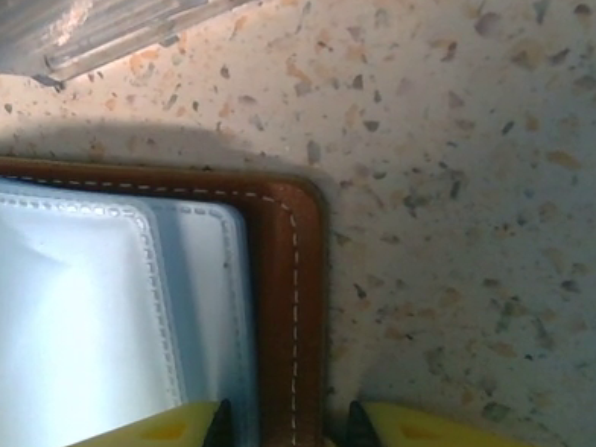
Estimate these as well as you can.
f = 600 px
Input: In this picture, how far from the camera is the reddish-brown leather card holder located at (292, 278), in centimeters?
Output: 8.5 centimeters.
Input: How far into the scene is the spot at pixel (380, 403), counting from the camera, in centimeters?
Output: 8.9 centimeters.
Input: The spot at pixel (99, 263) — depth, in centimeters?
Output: 8.8 centimeters.
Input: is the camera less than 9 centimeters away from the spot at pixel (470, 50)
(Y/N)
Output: Y.
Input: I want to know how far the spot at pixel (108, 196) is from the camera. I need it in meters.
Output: 0.085 meters.
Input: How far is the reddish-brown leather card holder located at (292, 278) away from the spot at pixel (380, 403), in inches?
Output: 0.9 inches.
